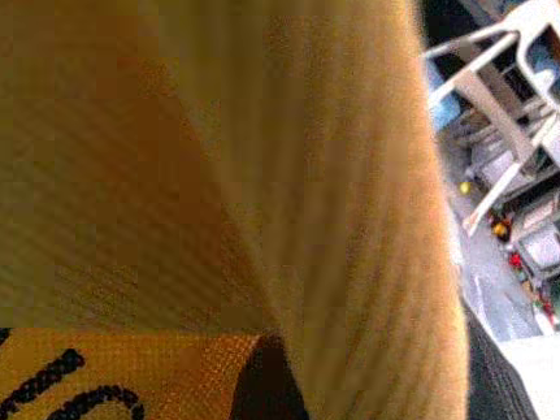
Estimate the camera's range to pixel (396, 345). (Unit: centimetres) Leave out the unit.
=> 5.9
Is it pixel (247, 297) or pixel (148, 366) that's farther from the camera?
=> pixel (148, 366)
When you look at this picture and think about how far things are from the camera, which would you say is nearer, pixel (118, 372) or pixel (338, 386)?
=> pixel (338, 386)
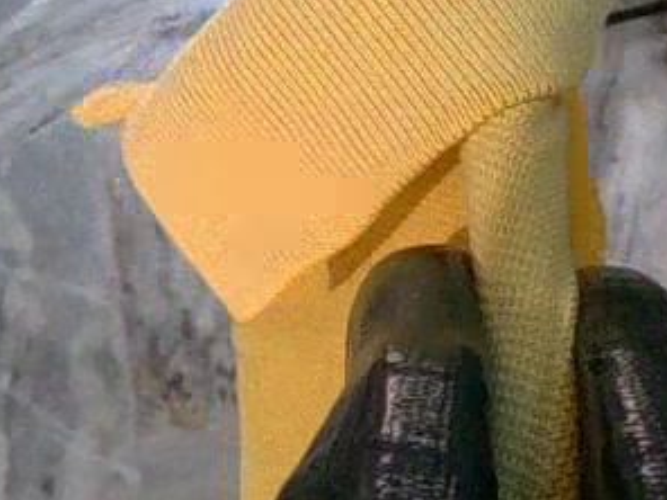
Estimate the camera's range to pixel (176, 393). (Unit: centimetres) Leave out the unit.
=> 115.2
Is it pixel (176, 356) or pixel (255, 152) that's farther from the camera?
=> pixel (176, 356)
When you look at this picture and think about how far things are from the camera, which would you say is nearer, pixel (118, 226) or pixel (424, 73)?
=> pixel (424, 73)
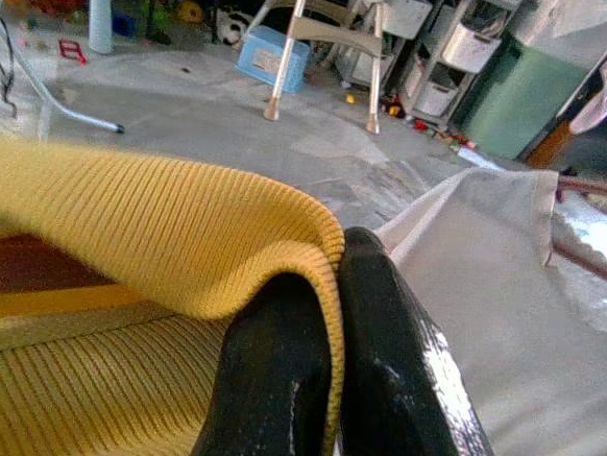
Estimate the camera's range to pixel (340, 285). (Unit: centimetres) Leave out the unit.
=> 6.5
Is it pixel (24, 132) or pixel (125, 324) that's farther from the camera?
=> pixel (24, 132)
